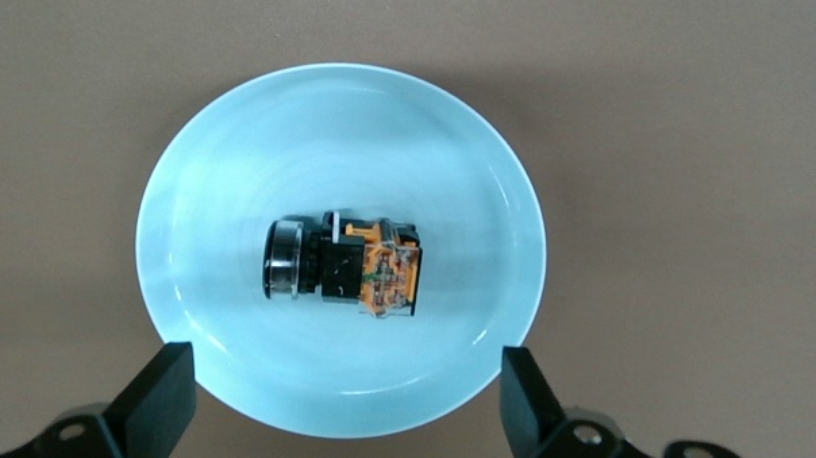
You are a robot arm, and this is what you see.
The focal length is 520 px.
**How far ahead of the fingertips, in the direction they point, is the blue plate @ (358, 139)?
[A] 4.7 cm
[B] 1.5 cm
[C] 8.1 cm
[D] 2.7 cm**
[C] 8.1 cm

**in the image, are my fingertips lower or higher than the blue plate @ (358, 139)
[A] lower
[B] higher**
[A] lower

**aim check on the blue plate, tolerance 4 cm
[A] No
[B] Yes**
[A] No

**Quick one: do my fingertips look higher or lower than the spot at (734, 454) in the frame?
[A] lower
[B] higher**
[B] higher

